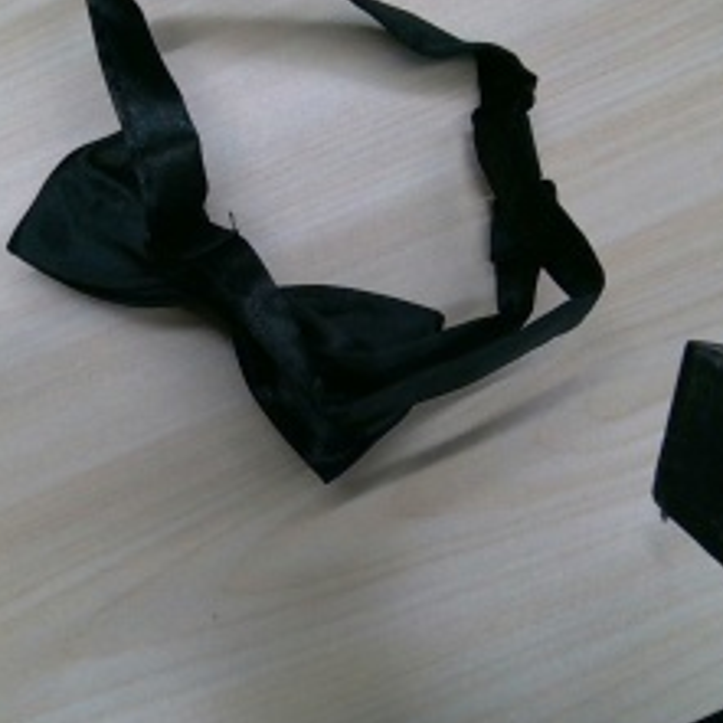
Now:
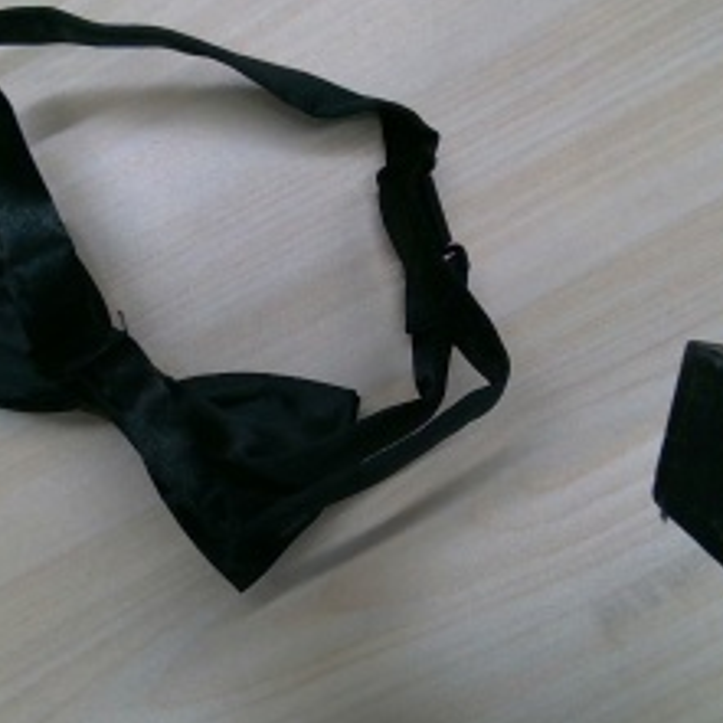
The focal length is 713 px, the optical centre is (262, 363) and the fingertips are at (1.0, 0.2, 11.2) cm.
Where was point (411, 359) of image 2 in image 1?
[494, 286]
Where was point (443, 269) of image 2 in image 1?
[536, 199]
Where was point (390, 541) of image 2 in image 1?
[461, 455]
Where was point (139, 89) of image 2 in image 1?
[247, 18]
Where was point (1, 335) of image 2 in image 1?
[111, 231]
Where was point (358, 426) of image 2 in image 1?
[445, 335]
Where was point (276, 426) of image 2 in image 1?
[366, 337]
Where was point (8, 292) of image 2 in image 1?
[133, 182]
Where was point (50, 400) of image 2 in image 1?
[156, 295]
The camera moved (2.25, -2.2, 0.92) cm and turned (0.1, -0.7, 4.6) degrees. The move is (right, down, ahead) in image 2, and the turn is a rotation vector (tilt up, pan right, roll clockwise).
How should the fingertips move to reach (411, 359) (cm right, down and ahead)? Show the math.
In image 1: (494, 286)
Lens distortion: small
Corrected for the turn = (494, 286) rotated by (-0.1, 0.7, -4.6) degrees = (497, 268)
Disparity in y = 268 - 359 = -91 px
Pixels from centre = 268 - 363 = -95 px
Depth = (focal length × move down - pixels from centre × move ahead) / disparity = (713 × (-2.2) - (-95) × 0.92) / (-91) = (-1568.6 - (-87.4)) / (-91) = -1481.2 / (-91) = 16.3 cm
Right of the camera = (x - centre x) × depth / focal length = (411 - 262) × 16.3 / 713 = 3.4 cm
Down from the camera = (y - centre y) × depth / focal length = (359 - 363) × 16.3 / 713 = -0.1 cm
Offset = (right, down, depth) - fingertips = (3.4, -0.1, 16.3) - (1.0, 0.2, 11.2) = (2.4, -0.3, 5.1) cm
Between the fingers? no
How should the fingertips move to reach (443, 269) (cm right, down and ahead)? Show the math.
In image 1: (536, 199)
Lens distortion: small
Corrected for the turn = (536, 199) rotated by (-0.1, 0.7, -4.6) degrees = (532, 178)
Disparity in y = 178 - 269 = -91 px
Pixels from centre = 178 - 363 = -185 px
Depth = (focal length × move down - pixels from centre × move ahead) / disparity = (713 × (-2.2) - (-185) × 0.92) / (-91) = (-1568.6 - (-170.2)) / (-91) = -1398.4 / (-91) = 15.4 cm
Right of the camera = (x - centre x) × depth / focal length = (443 - 262) × 15.4 / 713 = 3.9 cm
Down from the camera = (y - centre y) × depth / focal length = (269 - 363) × 15.4 / 713 = -2.0 cm
Offset = (right, down, depth) - fingertips = (3.9, -2.0, 15.4) - (1.0, 0.2, 11.2) = (2.9, -2.2, 4.2) cm
Between the fingers? no
